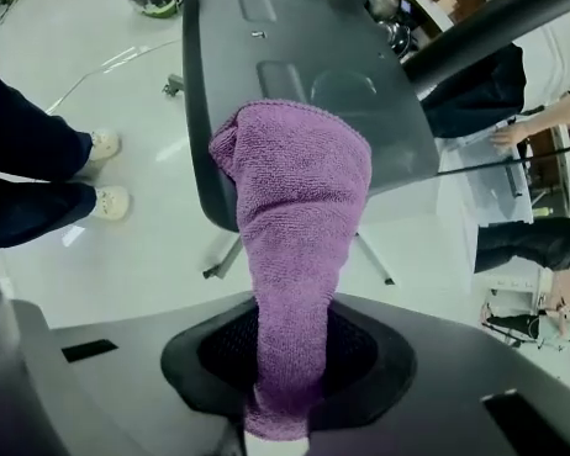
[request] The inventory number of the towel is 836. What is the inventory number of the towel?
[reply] The inventory number of the towel is 836.
[request] From the camera's point of view, is the spot at <364, 94> or the spot at <169, 279> farther away?
[reply] spot at <169, 279>
[request] Distance between the spot at <370, 69> and the cloth seen at <293, 202> please
(in cm) Roughly is fine. Just the number.
[reply] 17
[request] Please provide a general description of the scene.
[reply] A purple cloth extends from a dark opening in the gripper and lies over the edge of a dark grey chair or similar piece of furniture. Two light-coloured shoes and dark trouser legs are visible on the left, and another person's arm reaches in at the right. Various items clutter the background on the right side.
[request] I'd like to know how much farther the spot at <370, 69> is than the cloth seen at <293, 202> from where the camera is. (in cm) Roughly is fine. Just the number.
[reply] 4
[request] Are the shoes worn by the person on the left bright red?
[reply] No, they are pale, off-white.
[request] As seen in the photo, which lies farther from the camera: the spot at <260, 168> or the spot at <415, 44>?
[reply] spot at <415, 44>
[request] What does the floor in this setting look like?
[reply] The floor is pale and smooth, with a slightly glossy finish.
